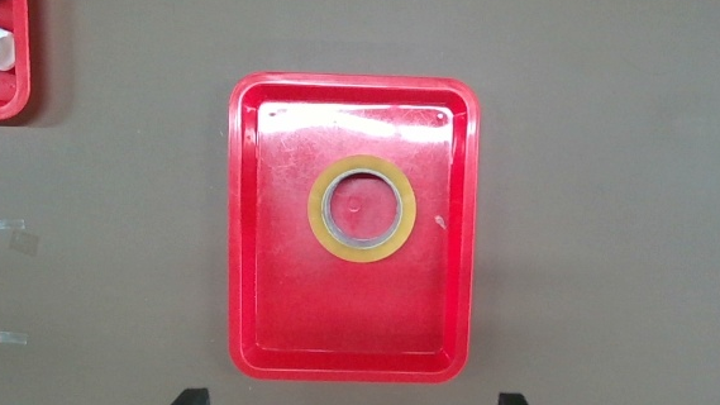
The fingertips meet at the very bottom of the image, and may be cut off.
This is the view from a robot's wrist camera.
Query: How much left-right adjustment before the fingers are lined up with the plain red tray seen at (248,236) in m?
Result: Probably 0.142 m to the left.
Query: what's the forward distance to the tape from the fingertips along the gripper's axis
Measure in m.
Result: I'd say 0.396 m.
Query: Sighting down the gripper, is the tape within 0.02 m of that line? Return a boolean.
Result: false
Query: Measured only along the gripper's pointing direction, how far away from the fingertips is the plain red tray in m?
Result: It's 0.379 m.
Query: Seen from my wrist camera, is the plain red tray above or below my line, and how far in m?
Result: Roughly 0.005 m up.
